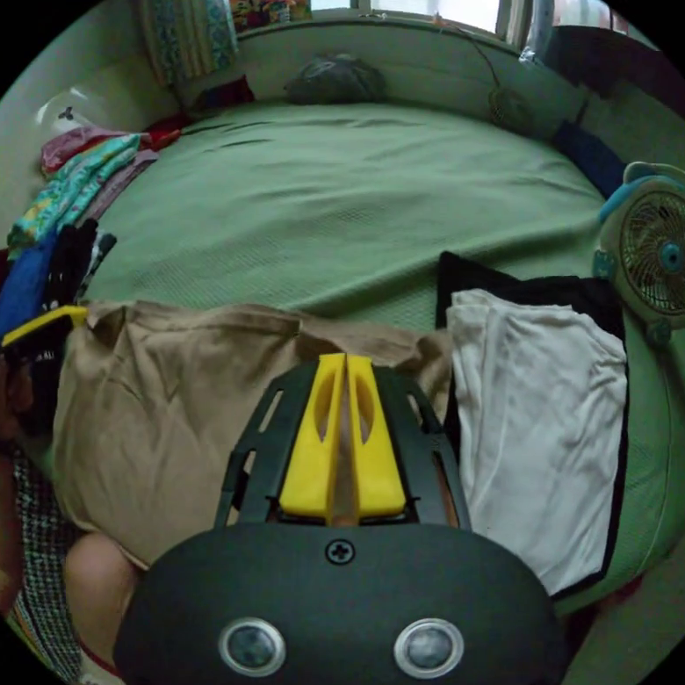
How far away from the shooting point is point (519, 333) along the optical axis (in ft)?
0.713

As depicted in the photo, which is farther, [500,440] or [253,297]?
[253,297]

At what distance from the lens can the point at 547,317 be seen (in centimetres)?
22.8

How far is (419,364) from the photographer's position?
0.745 feet

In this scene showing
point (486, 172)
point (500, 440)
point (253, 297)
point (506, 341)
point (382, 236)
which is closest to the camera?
point (500, 440)

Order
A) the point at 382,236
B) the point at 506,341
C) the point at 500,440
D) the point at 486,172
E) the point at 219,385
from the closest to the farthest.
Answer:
1. the point at 500,440
2. the point at 506,341
3. the point at 219,385
4. the point at 382,236
5. the point at 486,172

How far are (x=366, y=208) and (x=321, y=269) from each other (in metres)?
0.143

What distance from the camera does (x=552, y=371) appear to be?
0.203 m

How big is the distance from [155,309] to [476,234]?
479 mm

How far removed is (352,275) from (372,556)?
0.288 metres

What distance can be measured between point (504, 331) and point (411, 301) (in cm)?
10.8

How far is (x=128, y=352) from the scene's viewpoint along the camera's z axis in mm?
252

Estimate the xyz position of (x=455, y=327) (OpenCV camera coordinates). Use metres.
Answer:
(0.110, -0.017, 0.225)

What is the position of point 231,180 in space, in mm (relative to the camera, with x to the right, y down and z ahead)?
(-240, -354, 442)

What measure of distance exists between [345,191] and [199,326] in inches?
12.54

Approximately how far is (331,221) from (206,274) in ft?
0.646

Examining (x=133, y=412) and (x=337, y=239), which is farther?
(x=337, y=239)

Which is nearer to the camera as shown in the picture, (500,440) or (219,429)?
(500,440)

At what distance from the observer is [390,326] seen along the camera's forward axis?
260mm

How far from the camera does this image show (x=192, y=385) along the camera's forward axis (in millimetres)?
239

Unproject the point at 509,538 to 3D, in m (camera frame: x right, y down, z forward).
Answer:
(0.147, 0.168, 0.138)

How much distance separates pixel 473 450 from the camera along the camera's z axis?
0.178 metres

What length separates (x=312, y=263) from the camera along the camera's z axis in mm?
314
